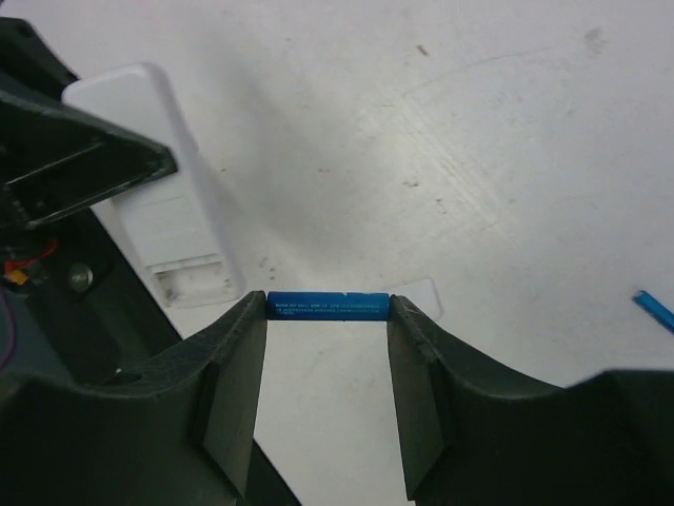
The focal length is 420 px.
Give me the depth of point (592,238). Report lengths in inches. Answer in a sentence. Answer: From the lens, point (592,238) is about 12.4 in away.
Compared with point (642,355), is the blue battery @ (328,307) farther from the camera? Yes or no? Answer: No.
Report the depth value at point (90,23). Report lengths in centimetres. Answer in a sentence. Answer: Measured from the camera, point (90,23) is 43.6 cm away.
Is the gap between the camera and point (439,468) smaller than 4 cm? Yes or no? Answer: No.
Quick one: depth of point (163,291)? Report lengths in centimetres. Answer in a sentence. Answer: The estimated depth of point (163,291) from the camera is 24.3 cm.
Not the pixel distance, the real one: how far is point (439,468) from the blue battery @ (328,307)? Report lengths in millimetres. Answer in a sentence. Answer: The straight-line distance between point (439,468) and the blue battery @ (328,307) is 72 mm.
